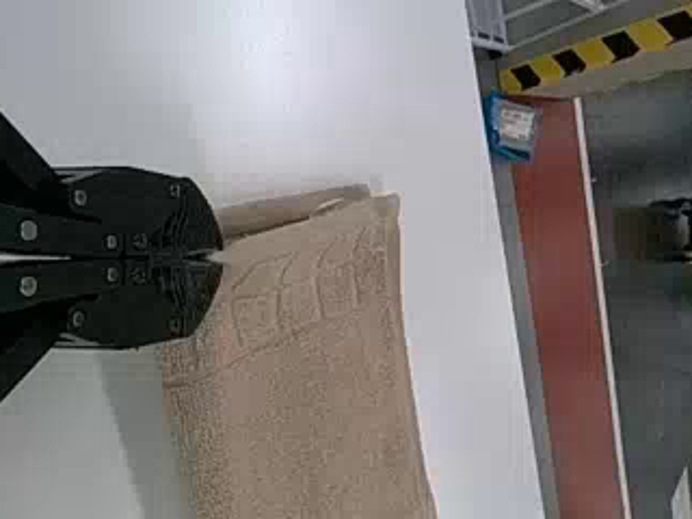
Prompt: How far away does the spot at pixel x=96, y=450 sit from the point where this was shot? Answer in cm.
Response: around 22.4 centimeters

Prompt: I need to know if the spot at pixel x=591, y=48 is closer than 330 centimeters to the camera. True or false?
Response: true

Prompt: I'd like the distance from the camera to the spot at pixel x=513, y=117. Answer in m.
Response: around 1.839 meters

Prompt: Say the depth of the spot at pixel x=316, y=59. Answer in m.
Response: around 0.308 meters

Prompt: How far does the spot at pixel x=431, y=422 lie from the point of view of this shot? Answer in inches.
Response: around 14.4 inches

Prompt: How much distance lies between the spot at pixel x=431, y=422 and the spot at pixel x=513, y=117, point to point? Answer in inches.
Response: around 68.6 inches

